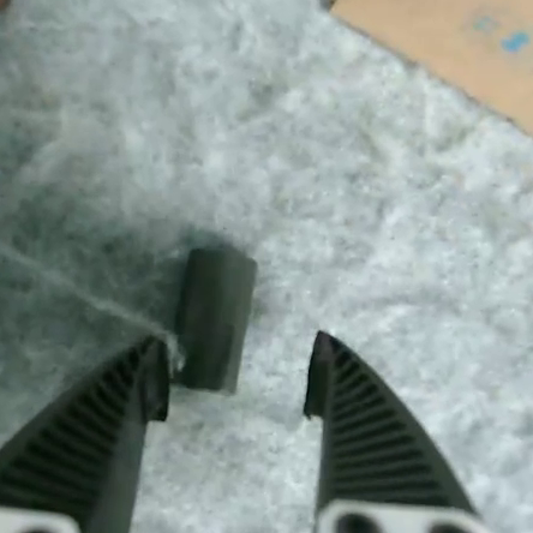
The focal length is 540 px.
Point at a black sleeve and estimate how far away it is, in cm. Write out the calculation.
Location: (216, 316)
Endpoints: (199, 390), (225, 244)
Size in pixels = sqrt((225 - 199)**2 + (390 - 244)**2) = 148 px
Physical size ~ 3.5 cm
Distance from the camera = focal length * physical size / size in pixels = 540 * 3.5 / 148 = 12.8 cm
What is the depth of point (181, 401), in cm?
13.6
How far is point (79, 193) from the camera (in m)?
0.140
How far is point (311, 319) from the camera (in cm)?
14.4
